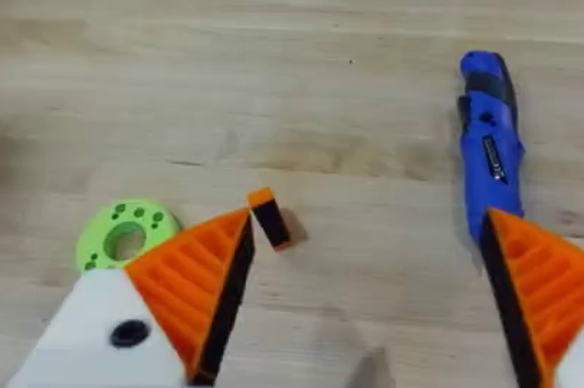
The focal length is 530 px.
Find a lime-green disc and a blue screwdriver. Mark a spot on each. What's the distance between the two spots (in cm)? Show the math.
Lime-green disc: pixel (134, 213), depth ≈ 48.3 cm
Blue screwdriver: pixel (488, 111), depth ≈ 48.2 cm
Offset in the image plane ≈ 33.7 cm
Depth offset = 48.3 − 48.2 = 0.1 cm
Distance = √(offset in the image plane² + depth offset²) = √(33.7² + 0.1²) = 33.7 cm
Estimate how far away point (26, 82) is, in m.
0.59
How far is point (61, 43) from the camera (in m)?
0.62
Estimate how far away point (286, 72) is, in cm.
57.1
